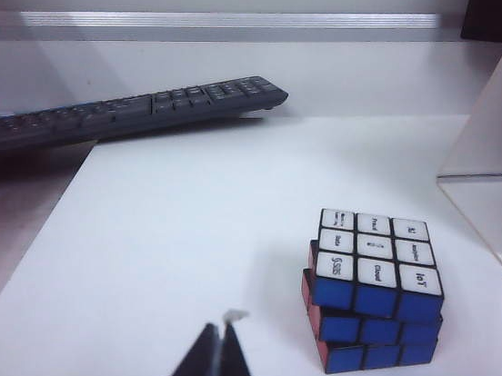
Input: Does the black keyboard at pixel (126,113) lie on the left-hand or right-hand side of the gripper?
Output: In the photo, the black keyboard at pixel (126,113) is found to the left of the gripper.
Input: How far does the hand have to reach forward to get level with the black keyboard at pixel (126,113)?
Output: The fingertips would draw level with the black keyboard at pixel (126,113) after a forward move of 35.5 cm.
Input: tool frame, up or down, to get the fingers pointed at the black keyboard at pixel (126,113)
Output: For pointing at the black keyboard at pixel (126,113), the required vertical shift in the tool frame is down.
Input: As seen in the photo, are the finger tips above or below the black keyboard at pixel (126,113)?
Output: The finger tips appear below the black keyboard at pixel (126,113) in the photo.
